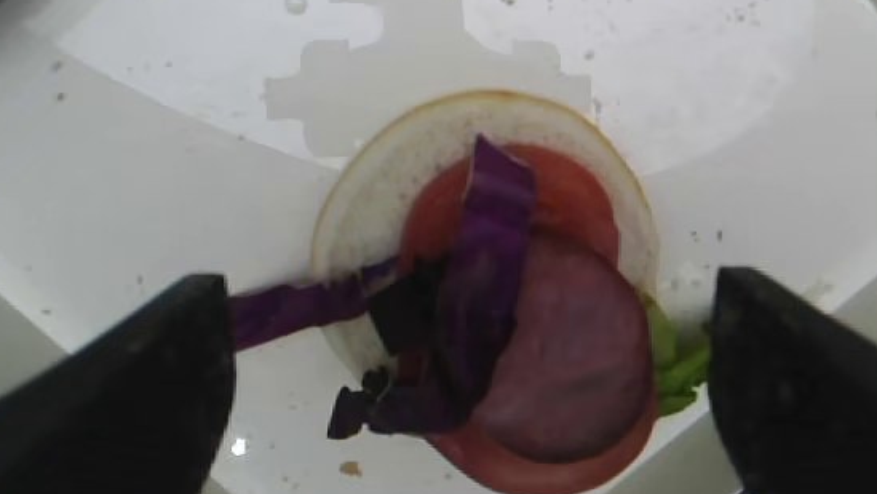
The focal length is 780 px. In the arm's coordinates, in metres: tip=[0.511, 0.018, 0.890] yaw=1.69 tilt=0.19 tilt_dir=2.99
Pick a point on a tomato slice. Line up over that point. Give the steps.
Tomato slice: at (572, 195)
Going straight down, the gripper lands at: (455, 207)
Gap right in the image ≈ 0.031 m
Gap up in the image ≈ 0.000 m
Image right, in the arm's axes = (cos(yaw), sin(yaw)) = (cos(1.69), sin(1.69)) = (-0.119, 0.993)
Image up, in the arm's axes = (-sin(yaw), cos(yaw)) = (-0.993, -0.119)
Move = gap right · image right + gap up · image up = 0.031 · (-0.119, 0.993) + 0.000 · (-0.993, -0.119) = (-0.004, 0.031) m
Goal = tip + move = (0.511, 0.018) + (-0.004, 0.031) = (0.507, 0.049) m
Distance to move = √((-0.004)² + 0.031²) = 0.031 m
Lined up before moving (within 0.02 m)? 0.031 ≥ 0.02, so no
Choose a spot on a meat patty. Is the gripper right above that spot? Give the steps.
Meat patty: at (571, 350)
Going straight down, the gripper lands at: (455, 207)
Gap right in the image ≈ 0.028 m
Gap up in the image ≈ -0.036 m
Image right, in the arm's axes = (cos(yaw), sin(yaw)) = (cos(1.69), sin(1.69)) = (-0.119, 0.993)
Image up, in the arm's axes = (-sin(yaw), cos(yaw)) = (-0.993, -0.119)
Move = gap right · image right + gap up · image up = 0.028 · (-0.119, 0.993) + (-0.036) · (-0.993, -0.119) = (0.032, 0.032) m
Goal = tip + move = (0.511, 0.018) + (0.032, 0.032) = (0.543, 0.050) m
Distance to move = √(0.032² + 0.032²) = 0.045 m
Lined up (within 0.02 m)? 0.045 ≥ 0.02, so no
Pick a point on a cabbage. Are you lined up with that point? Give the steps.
Cabbage: at (451, 333)
Going straight down, the gripper lands at: (455, 207)
Gap right in the image ≈ -0.001 m
Gap up in the image ≈ -0.026 m
Image right, in the arm's axes = (cos(yaw), sin(yaw)) = (cos(1.69), sin(1.69)) = (-0.119, 0.993)
Image up, in the arm's axes = (-sin(yaw), cos(yaw)) = (-0.993, -0.119)
Move = gap right · image right + gap up · image up = -0.001 · (-0.119, 0.993) + (-0.026) · (-0.993, -0.119) = (0.026, 0.002) m
Goal = tip + move = (0.511, 0.018) + (0.026, 0.002) = (0.537, 0.020) m
Distance to move = √(0.026² + 0.002²) = 0.026 m
Lined up (within 0.02 m)? 0.026 ≥ 0.02, so no
